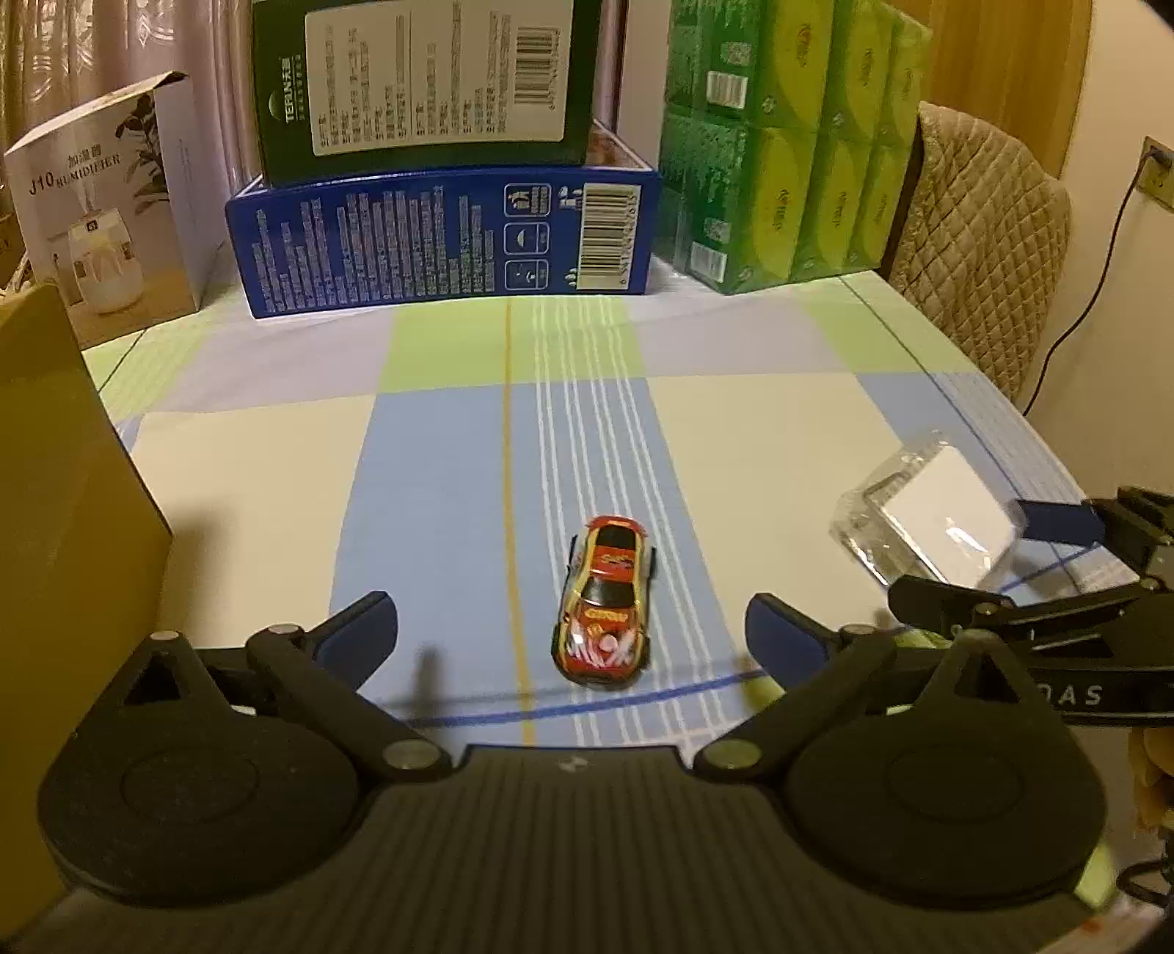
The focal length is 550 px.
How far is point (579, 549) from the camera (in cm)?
19.6
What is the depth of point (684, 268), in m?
0.40
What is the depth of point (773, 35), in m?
0.25
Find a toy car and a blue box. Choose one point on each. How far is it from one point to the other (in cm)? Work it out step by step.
Toy car: pixel (601, 630), depth: about 17.0 cm
Blue box: pixel (491, 230), depth: about 31.8 cm
Offset across the image: about 20.8 cm
Depth offset = 31.8 - 17.0 = 14.8 cm
Total distance = sqrt(offset across the image^2 + depth offset^2) = sqrt(20.8^2 + 14.8^2) = 25.5 cm
